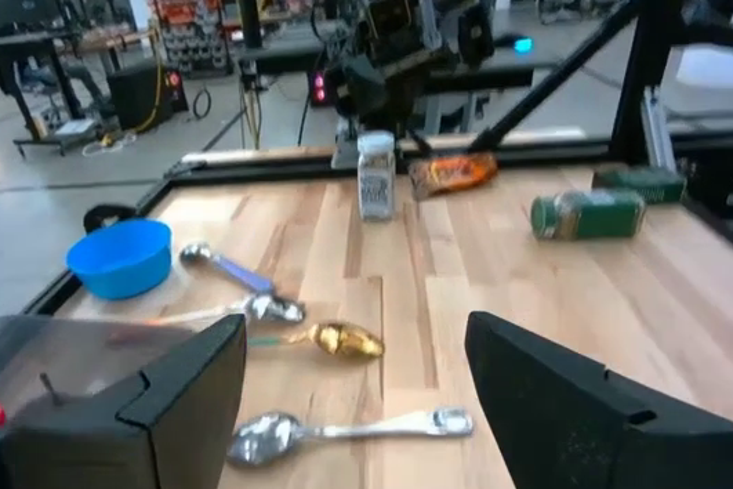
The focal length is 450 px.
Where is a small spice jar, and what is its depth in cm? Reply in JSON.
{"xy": [599, 213], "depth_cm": 48.6}
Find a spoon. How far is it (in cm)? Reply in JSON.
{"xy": [198, 250], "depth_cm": 55.4}
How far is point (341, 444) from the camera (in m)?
0.31
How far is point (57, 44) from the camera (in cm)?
413.8
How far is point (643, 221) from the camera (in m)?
0.52
